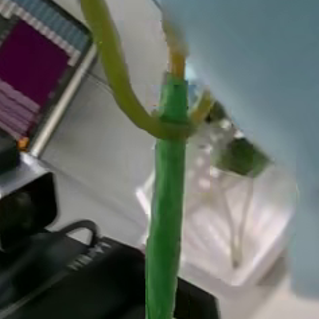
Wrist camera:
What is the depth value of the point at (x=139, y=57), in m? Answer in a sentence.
In camera coordinates, the point at (x=139, y=57) has a depth of 2.33 m.
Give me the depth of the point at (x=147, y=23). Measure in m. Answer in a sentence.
Looking through the camera, the point at (x=147, y=23) is about 2.30 m away.
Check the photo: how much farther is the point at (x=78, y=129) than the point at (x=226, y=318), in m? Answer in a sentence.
Depth-wise, the point at (x=78, y=129) exceeds the point at (x=226, y=318) by 1.61 m.
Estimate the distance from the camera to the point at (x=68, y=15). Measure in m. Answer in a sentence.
From where the picture was taken, the point at (x=68, y=15) is about 2.07 m away.
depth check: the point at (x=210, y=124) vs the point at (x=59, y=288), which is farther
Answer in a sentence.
Between the point at (x=59, y=288) and the point at (x=210, y=124), the one that lies farther from the camera is the point at (x=210, y=124).
